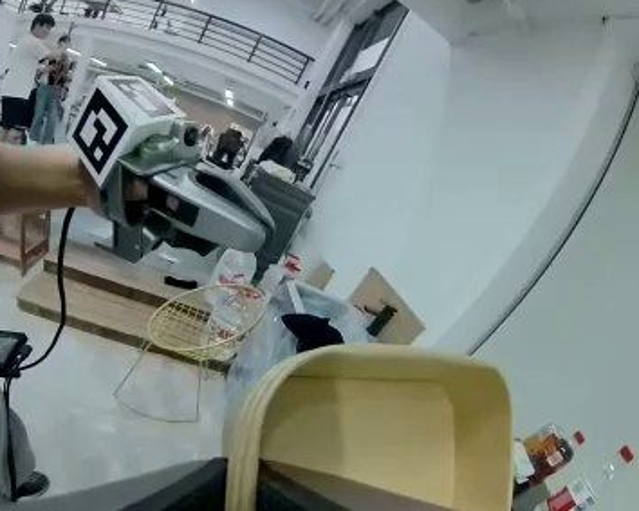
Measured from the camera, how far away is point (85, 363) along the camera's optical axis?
1.014m

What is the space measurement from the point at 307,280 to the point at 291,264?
0.353 m

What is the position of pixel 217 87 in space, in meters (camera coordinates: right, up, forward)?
(-1.856, 3.563, 5.263)

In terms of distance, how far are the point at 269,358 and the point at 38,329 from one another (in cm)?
135.2

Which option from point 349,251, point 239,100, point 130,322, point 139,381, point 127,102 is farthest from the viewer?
point 239,100

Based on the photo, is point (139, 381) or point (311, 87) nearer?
point (139, 381)

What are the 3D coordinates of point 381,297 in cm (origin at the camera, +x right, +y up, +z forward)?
(34.1, -21.5, 152.2)

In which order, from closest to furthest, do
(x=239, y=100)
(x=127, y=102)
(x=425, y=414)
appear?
1. (x=425, y=414)
2. (x=127, y=102)
3. (x=239, y=100)

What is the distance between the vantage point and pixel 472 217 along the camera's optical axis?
49.38 inches

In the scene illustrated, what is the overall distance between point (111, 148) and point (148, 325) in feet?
5.134

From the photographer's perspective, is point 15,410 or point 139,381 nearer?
point 15,410

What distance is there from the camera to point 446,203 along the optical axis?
1.429 metres

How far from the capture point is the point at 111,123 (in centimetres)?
19.1

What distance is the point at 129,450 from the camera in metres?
0.793

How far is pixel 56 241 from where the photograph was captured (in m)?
1.624

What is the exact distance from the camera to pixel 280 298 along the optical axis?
126.9 centimetres

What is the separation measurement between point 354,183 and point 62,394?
2.516 m

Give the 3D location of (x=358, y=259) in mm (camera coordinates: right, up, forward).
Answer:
(259, -21, 1915)

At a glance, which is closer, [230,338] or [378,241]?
[230,338]

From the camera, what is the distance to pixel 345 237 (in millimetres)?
2198

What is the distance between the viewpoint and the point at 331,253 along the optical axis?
2.282 meters

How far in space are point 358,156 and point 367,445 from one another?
2.642 metres

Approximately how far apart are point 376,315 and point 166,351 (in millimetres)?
1227
